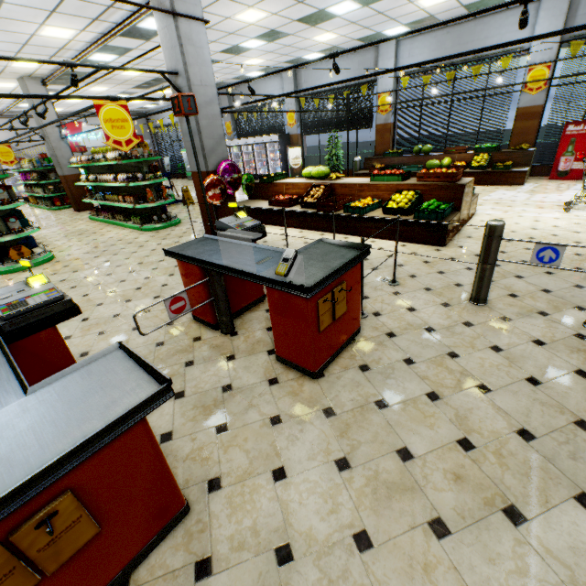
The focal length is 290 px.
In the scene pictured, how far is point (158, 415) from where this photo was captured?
2559 millimetres

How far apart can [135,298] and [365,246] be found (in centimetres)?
370

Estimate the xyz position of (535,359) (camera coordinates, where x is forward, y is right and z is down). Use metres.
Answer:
(2.72, 2.25, 0.62)

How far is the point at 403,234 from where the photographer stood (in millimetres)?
5762

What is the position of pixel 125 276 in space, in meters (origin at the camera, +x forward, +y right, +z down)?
(5.57, -3.18, -0.30)

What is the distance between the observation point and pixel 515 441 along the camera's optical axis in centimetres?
205

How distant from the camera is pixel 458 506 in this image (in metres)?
1.74

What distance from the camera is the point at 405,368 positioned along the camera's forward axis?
109 inches

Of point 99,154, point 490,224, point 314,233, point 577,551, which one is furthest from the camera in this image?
point 99,154

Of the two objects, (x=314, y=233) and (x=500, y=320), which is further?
(x=314, y=233)

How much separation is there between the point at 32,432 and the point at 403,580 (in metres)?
1.93

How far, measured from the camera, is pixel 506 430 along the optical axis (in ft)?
6.98

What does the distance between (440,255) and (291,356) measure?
3.63m

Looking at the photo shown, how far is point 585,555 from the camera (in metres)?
1.50

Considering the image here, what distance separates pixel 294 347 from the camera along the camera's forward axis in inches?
106

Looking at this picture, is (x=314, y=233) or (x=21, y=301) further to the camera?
(x=314, y=233)

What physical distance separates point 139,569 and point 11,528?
2.79 ft

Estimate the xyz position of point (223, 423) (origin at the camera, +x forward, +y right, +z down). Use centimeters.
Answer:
(242, -57, 108)

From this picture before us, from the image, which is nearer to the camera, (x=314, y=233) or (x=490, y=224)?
(x=490, y=224)

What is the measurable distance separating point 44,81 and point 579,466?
1752cm

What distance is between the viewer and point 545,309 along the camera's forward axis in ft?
11.1

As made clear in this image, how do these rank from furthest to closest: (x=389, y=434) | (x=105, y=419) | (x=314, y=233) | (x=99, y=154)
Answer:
1. (x=99, y=154)
2. (x=314, y=233)
3. (x=389, y=434)
4. (x=105, y=419)

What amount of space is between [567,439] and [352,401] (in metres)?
1.47
